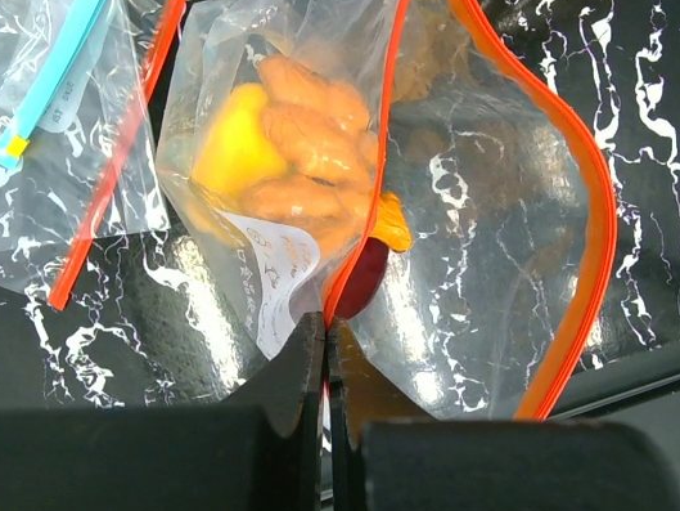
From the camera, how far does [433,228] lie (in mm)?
379

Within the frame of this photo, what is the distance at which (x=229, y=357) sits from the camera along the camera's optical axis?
0.38 metres

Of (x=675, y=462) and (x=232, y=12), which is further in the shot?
(x=675, y=462)

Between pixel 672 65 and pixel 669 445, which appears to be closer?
pixel 672 65

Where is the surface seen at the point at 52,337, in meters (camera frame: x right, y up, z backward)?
(-0.211, -0.060, -0.362)

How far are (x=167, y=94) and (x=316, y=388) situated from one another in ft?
1.01

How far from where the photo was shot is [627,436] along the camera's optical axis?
0.04m

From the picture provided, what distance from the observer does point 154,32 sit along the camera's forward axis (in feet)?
1.11

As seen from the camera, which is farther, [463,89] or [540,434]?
[463,89]

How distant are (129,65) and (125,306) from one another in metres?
0.17

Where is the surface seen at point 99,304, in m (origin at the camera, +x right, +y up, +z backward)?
(-0.176, -0.036, -0.362)

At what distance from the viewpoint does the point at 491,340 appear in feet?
1.30

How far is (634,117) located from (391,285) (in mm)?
226

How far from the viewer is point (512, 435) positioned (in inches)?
1.37

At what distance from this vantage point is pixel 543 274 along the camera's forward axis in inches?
15.46

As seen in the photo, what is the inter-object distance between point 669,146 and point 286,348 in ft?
1.30

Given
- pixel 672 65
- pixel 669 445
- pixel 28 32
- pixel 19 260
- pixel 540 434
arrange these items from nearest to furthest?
pixel 540 434, pixel 28 32, pixel 19 260, pixel 672 65, pixel 669 445

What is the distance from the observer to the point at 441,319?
38.9 cm

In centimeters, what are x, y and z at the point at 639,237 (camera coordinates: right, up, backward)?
(23.7, 1.4, -39.7)

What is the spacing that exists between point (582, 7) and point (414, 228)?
0.667ft

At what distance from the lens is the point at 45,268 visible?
0.35 meters

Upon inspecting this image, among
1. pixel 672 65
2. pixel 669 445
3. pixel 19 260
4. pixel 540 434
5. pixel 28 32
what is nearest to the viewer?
pixel 540 434

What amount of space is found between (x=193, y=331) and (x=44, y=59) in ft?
0.68
